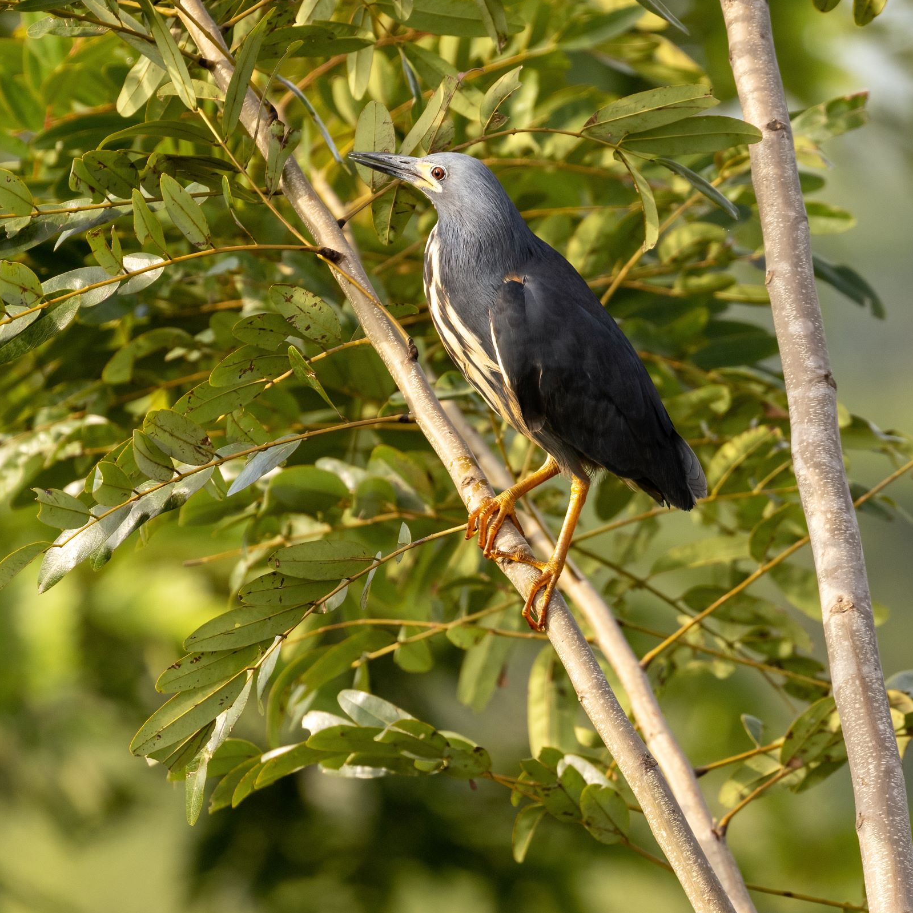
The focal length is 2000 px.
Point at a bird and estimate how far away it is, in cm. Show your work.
Position in the image: (537, 357)
Edge pixels: (434, 155), (664, 504)
Size in pixels = sqrt((664 - 434)**2 + (504 - 155)**2) = 418 px
True size ~ 18.5 cm
Depth = focal length * true size / size in pixels = 2000 * 18.5 / 418 = 88.5 cm
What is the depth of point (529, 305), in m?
0.890
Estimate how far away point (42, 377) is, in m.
0.926
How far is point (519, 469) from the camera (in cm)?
98.1
